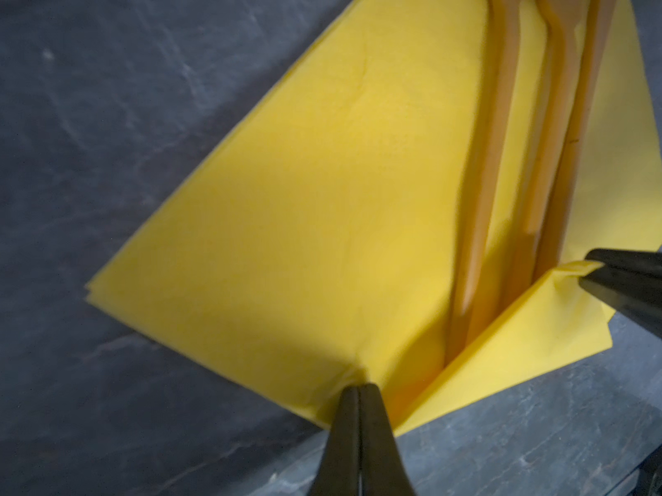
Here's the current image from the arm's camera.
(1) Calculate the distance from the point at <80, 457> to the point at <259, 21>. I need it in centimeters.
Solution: 10.6 cm
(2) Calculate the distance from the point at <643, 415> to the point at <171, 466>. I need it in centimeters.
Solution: 34.5 cm
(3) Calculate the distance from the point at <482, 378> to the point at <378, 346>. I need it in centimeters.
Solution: 4.3 cm
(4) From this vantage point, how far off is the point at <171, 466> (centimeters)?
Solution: 8.1 cm
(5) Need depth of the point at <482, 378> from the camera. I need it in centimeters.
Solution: 10.0 cm
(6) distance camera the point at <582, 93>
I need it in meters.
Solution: 0.099 m
